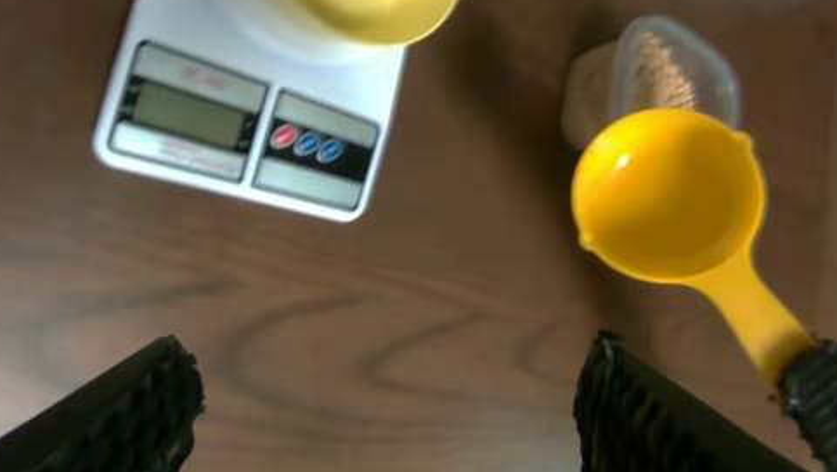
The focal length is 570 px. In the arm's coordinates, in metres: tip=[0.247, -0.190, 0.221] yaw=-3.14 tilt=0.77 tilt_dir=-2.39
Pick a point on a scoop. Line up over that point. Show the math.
Scoop: at (669, 196)
Going straight down, the gripper lands at: (126, 255)
Gap right in the picture ≈ 0.163 m
Gap up in the picture ≈ 0.032 m
Picture right, in the arm's axes = (cos(yaw), sin(yaw)) = (cos(-3.14), sin(-3.14)) = (-1.000, -0.002)
Picture up, in the arm's axes = (-sin(yaw), cos(yaw)) = (0.002, -1.000)
Move = gap right × picture right + gap up × picture up = 0.163 × (-1.000, -0.002) + 0.032 × (0.002, -1.000) = (-0.163, -0.032) m
New position = tip + move = (0.247, -0.190) + (-0.163, -0.032) = (0.084, -0.222) m
Distance to move = √((-0.163)² + (-0.032)²) = 0.166 m
Lined up before the move (within 0.02 m)? 0.166 ≥ 0.02, so no
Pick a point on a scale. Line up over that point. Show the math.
Scale: at (248, 104)
Going straight down, the gripper lands at: (126, 255)
Gap right in the picture ≈ 0.053 m
Gap up in the picture ≈ 0.079 m
Picture right, in the arm's axes = (cos(yaw), sin(yaw)) = (cos(-3.14), sin(-3.14)) = (-1.000, -0.002)
Picture up, in the arm's axes = (-sin(yaw), cos(yaw)) = (0.002, -1.000)
Move = gap right × picture right + gap up × picture up = 0.053 × (-1.000, -0.002) + 0.079 × (0.002, -1.000) = (-0.053, -0.079) m
New position = tip + move = (0.247, -0.190) + (-0.053, -0.079) = (0.194, -0.269) m
Distance to move = √((-0.053)² + (-0.079)²) = 0.095 m
Lined up before the move (within 0.02 m)? 0.095 ≥ 0.02, so no
